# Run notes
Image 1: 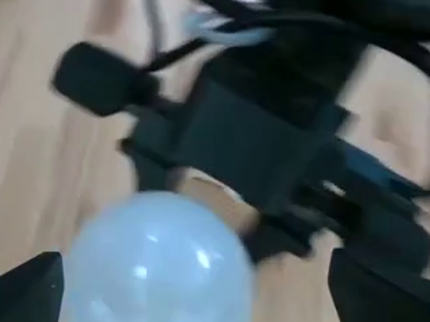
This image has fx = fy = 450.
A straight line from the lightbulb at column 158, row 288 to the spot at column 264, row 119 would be 65 millimeters long.
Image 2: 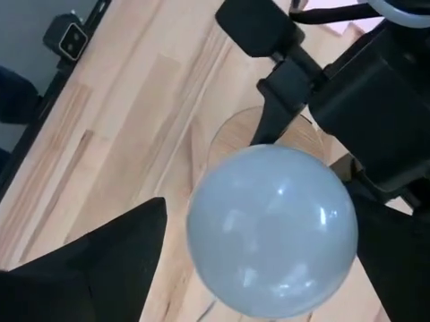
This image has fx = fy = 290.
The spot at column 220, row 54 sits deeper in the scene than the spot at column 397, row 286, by 400 millimeters.
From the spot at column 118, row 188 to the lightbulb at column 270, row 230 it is 390 millimeters.
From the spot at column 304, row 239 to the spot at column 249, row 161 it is 31 millimeters.
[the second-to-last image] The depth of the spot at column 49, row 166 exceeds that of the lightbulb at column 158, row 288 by 390 millimeters.
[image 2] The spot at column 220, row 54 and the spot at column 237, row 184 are 419 millimeters apart.
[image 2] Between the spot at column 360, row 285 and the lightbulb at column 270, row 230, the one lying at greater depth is the spot at column 360, row 285.
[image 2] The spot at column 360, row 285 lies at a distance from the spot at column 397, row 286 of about 415 millimeters.
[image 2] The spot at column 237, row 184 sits 98 millimeters from the camera.
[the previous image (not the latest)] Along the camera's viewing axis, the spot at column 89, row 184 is 507 millimeters out.
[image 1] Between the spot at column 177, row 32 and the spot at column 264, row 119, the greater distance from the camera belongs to the spot at column 177, row 32.
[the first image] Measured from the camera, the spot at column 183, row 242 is 126 millimeters away.
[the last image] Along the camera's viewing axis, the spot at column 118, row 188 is 446 millimeters out.
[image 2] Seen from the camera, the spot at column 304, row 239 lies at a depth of 88 millimeters.
